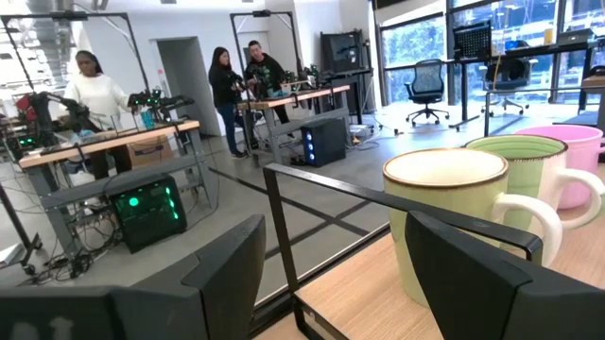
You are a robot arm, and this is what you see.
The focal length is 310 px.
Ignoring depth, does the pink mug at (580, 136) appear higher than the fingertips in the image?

Yes.

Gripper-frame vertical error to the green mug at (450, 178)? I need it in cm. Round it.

down by 3

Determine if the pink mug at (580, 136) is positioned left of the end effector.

No.

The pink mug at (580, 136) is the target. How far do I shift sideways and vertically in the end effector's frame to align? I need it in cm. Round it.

right by 33, then down by 3

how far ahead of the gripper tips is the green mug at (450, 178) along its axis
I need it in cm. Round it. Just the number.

12

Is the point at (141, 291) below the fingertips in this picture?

Yes.

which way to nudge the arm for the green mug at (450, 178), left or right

right

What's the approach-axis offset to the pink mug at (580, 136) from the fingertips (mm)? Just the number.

269

